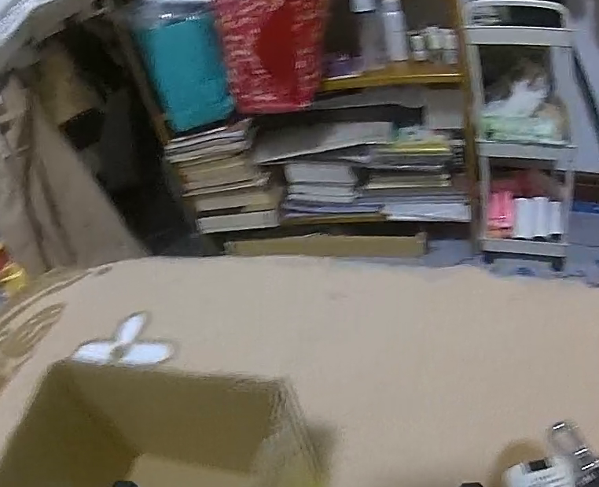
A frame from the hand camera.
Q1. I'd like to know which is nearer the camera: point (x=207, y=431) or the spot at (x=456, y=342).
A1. point (x=207, y=431)

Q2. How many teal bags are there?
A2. There is one teal bag.

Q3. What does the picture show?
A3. An open cardboard box sits on a beige surface with a white flower design, with shelves of stacked books and papers, hanging bags and a white rolling cart behind it.

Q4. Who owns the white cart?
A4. I can't tell from the photo who owns the white cart.

